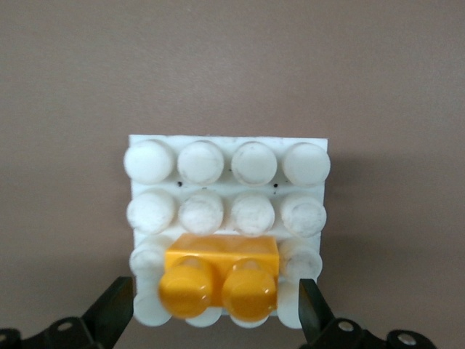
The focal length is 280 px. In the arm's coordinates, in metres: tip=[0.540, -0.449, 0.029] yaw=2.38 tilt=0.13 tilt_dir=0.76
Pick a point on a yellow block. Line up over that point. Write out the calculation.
Yellow block: at (229, 272)
Where the gripper would land: (217, 284)
Error right in the image ≈ 0.007 m
Error up in the image ≈ 0.017 m
Image right, in the arm's axes = (cos(yaw), sin(yaw)) = (cos(2.38), sin(2.38)) = (-0.724, 0.690)
Image up, in the arm's axes = (-sin(yaw), cos(yaw)) = (-0.690, -0.724)
Move = error right × image right + error up × image up = 0.007 × (-0.724, 0.690) + 0.017 × (-0.690, -0.724) = (-0.017, -0.007) m
Goal = tip + move = (0.540, -0.449) + (-0.017, -0.007) = (0.523, -0.456) m
Distance to move = √((-0.017)² + (-0.007)²) = 0.018 m
Lined up already (within 0.02 m)? 0.018 < 0.02, so yes
